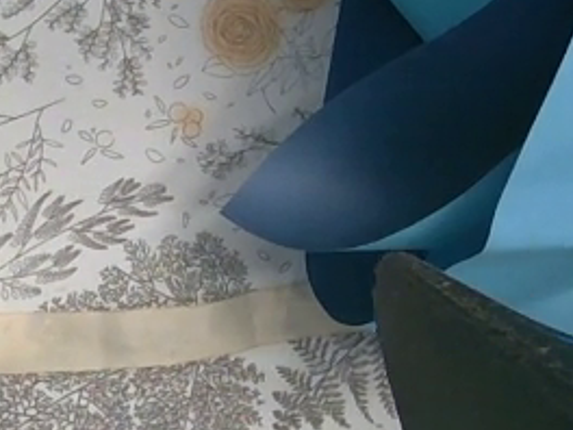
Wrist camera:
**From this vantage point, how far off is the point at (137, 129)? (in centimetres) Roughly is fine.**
37 centimetres, roughly.

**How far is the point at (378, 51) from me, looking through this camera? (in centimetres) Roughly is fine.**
It's 43 centimetres away.

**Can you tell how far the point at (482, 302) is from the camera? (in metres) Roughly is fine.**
Estimated at 0.12 metres.

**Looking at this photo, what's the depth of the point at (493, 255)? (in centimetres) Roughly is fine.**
About 31 centimetres.

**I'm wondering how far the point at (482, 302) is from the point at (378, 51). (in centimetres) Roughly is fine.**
Best guess: 32 centimetres.

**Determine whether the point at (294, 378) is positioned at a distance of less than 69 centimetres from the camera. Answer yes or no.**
Yes

